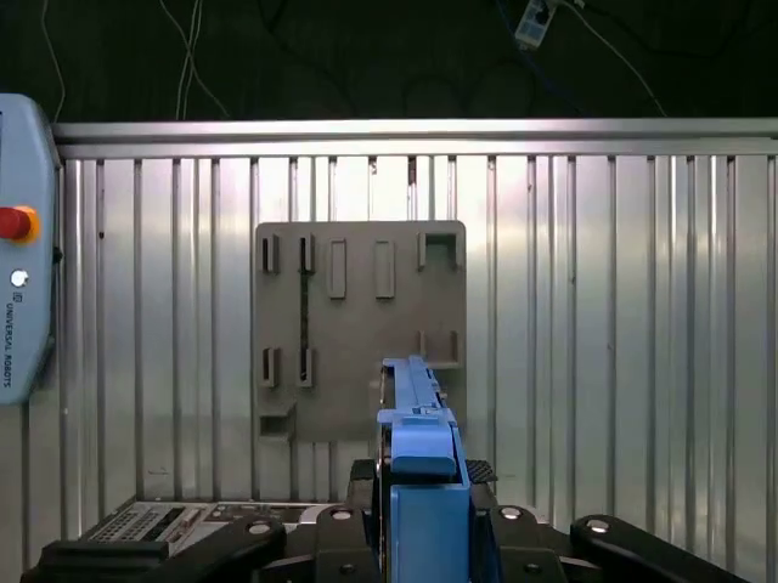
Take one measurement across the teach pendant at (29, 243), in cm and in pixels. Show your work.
Physical span: about 28.4 cm
Endpoints: (29, 98), (29, 394)
Span in the image = 394 - 98 = 296 px
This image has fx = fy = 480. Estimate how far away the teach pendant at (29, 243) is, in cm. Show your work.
Depth = focal length * physical span / span in the image = 480 * 28.4 / 296 = 46.1 cm
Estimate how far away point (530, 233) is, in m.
0.49
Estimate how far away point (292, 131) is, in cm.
48.7
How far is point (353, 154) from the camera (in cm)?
48.9
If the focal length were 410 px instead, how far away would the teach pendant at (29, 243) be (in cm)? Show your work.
Depth = focal length * physical span / span in the image = 410 * 28.4 / 296 = 39.3 cm
